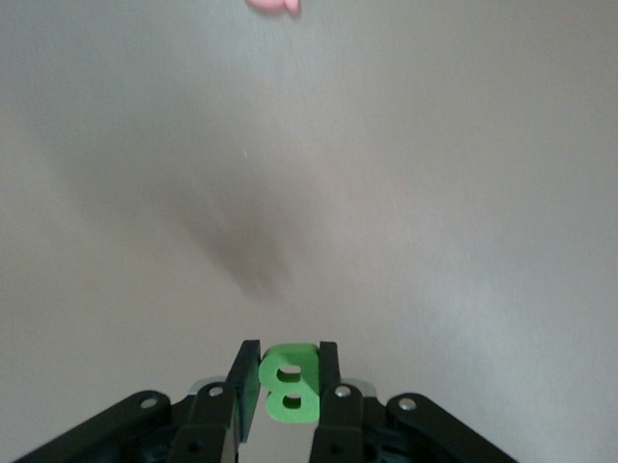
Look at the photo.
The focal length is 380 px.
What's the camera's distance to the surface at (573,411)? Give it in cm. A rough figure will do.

~24 centimetres.

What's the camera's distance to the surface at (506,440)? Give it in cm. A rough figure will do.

~24 centimetres.

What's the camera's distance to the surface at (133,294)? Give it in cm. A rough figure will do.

~24 centimetres.

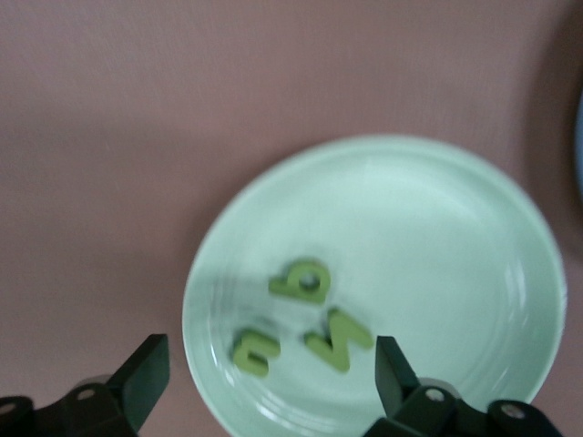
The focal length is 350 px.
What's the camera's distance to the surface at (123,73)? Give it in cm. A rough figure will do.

~18 centimetres.

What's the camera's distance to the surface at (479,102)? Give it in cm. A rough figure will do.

~18 centimetres.

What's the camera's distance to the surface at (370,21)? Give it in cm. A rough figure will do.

~17 centimetres.

